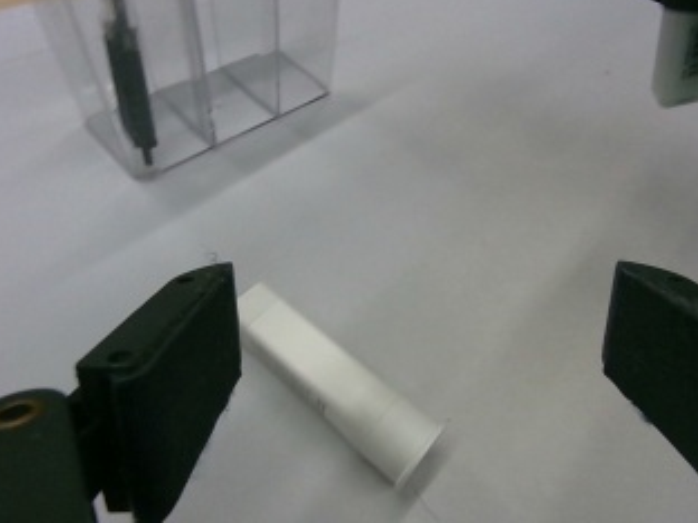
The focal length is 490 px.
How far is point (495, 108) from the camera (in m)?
0.313
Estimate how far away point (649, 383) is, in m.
0.085
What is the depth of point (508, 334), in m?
0.212
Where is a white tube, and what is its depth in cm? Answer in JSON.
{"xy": [392, 434], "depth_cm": 15.8}
